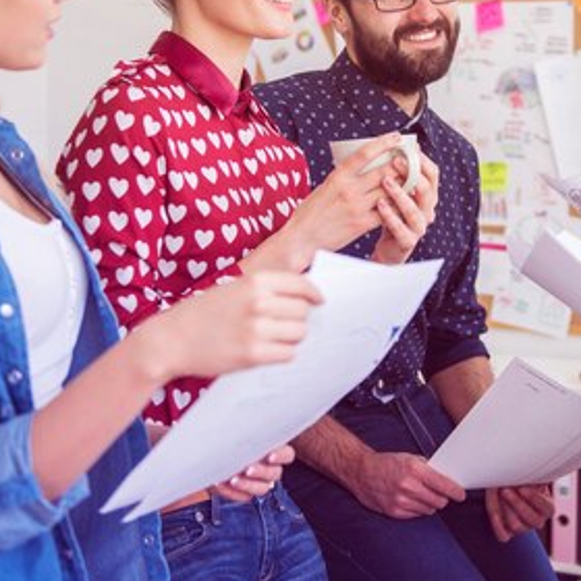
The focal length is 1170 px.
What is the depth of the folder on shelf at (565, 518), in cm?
259.2
